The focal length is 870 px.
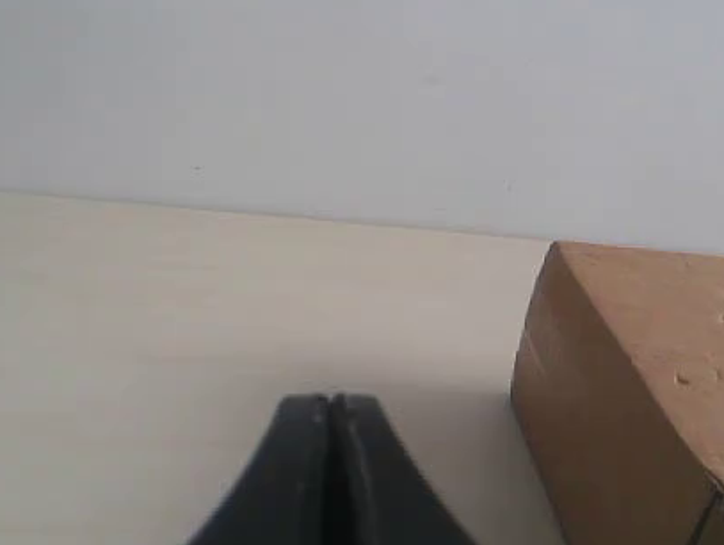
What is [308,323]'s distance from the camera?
0.39 meters

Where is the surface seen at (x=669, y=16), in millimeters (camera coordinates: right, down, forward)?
(159, -132, 455)

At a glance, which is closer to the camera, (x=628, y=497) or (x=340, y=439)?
(x=340, y=439)

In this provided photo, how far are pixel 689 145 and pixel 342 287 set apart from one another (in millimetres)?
217

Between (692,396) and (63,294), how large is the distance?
26.9cm

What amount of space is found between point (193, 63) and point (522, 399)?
0.812 ft

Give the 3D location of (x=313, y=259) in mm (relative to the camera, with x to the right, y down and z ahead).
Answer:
(-25, -7, 450)

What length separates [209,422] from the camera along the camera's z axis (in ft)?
1.04

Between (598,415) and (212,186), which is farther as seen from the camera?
(212,186)

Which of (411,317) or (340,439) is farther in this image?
(411,317)

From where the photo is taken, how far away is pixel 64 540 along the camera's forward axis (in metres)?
0.26

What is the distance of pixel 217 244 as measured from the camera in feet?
1.48

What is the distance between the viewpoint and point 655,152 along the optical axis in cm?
49.3

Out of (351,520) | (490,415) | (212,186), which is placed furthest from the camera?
(212,186)

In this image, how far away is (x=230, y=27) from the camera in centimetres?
44.5

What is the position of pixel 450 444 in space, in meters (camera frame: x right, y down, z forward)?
(0.032, 0.062, 0.322)

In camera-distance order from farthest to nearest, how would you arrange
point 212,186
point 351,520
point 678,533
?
point 212,186 > point 678,533 > point 351,520

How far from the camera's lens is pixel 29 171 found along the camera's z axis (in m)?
0.48

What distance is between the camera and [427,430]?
1.075 ft

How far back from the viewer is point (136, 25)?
443 millimetres

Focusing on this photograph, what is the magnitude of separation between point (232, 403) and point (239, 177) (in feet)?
0.62

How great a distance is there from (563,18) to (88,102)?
25.4cm

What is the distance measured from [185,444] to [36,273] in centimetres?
14.4
